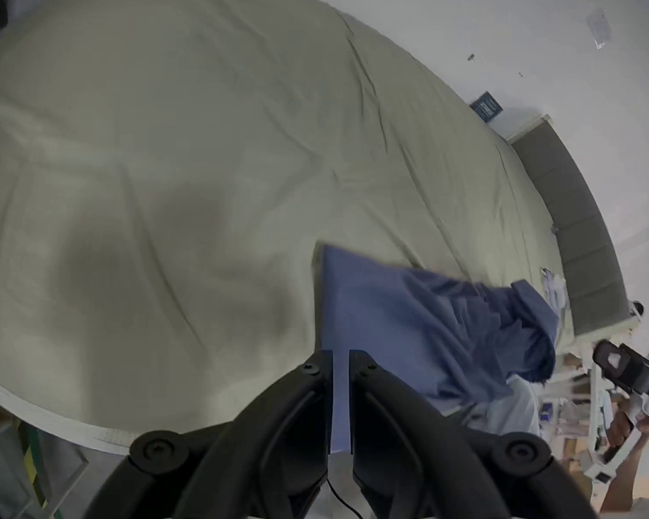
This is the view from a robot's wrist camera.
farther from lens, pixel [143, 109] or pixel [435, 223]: pixel [435, 223]
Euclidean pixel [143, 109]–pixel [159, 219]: 5 in
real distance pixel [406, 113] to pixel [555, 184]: 41 in
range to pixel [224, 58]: 9 in
